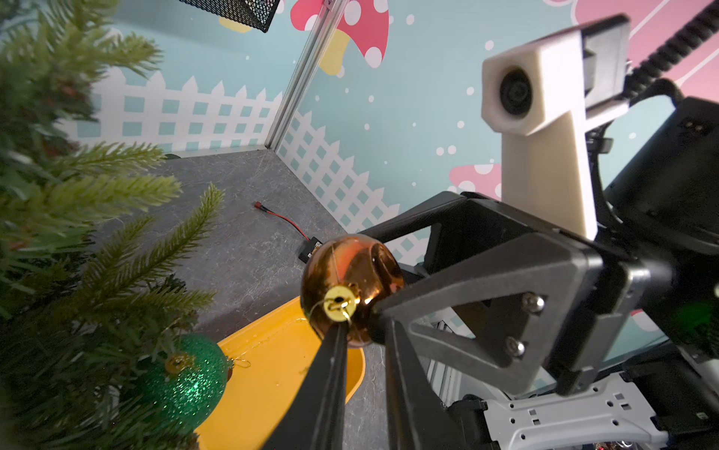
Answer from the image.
Question: Is pixel [120, 273] or pixel [381, 52] the nearer one?
Answer: pixel [120, 273]

Question: Is pixel [525, 109] or pixel [298, 345] the nearer one?
Answer: pixel [525, 109]

Question: Give me the range from the camera to pixel [599, 419]. Give it in centimetres. Leave out the unit.
Answer: 31.3

Question: is the camera less than 80 centimetres away from pixel [267, 321]
Return a boolean.
Answer: True

Question: what is distance of pixel [263, 340] to the camera
Give it in centimetres. Leave out the unit.
Answer: 41.2

